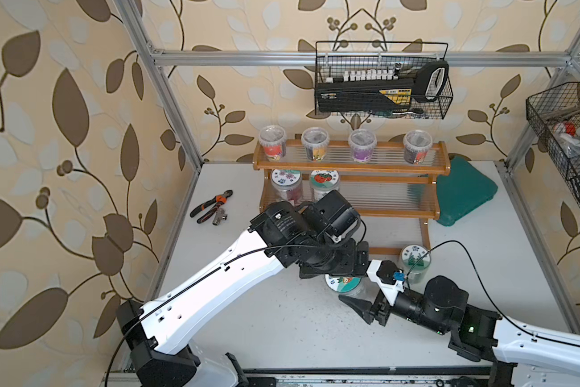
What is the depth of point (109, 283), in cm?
80.3
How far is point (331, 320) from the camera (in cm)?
86.9
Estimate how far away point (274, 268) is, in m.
0.448
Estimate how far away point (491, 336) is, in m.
0.545
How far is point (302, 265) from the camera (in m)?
0.617
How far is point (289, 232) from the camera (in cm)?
44.0
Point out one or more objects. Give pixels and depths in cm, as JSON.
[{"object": "green plastic tool case", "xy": [461, 190], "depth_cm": 76.4}]
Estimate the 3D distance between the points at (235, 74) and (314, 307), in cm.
72.0
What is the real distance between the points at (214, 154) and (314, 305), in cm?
68.9
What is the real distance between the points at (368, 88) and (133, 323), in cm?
69.0
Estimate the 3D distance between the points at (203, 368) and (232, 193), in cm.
71.2
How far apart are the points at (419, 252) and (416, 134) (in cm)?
32.1
